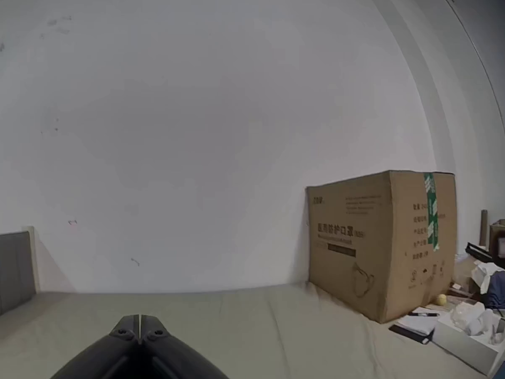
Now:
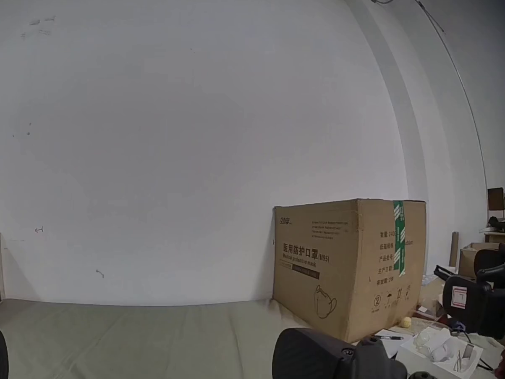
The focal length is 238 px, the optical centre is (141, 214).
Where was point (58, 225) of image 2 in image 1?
[91, 216]
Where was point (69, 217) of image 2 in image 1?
[102, 208]
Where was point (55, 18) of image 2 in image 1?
[70, 16]
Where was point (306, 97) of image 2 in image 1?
[328, 75]
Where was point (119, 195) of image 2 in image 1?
[150, 183]
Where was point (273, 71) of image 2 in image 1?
[292, 51]
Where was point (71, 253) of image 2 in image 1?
[105, 243]
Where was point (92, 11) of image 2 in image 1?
[106, 6]
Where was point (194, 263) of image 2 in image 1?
[229, 247]
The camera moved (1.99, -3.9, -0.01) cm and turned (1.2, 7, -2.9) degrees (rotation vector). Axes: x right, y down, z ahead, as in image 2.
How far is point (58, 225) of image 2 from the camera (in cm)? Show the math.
In image 1: (91, 216)
Lens distortion: small
Without the rotation = (91, 216) rotated by (-1.2, -7, 2.9) degrees = (60, 218)
Shift in y = 218 - 225 = -7 px, too small to triangulate
Depth by eye: about 120.0 cm
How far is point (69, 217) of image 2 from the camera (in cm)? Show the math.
In image 1: (102, 208)
Lens distortion: small
Without the rotation = (102, 208) rotated by (-1.2, -7, 2.9) degrees = (72, 210)
Shift in y = 210 - 217 = -7 px, too small to triangulate
Depth by eye: about 119.9 cm
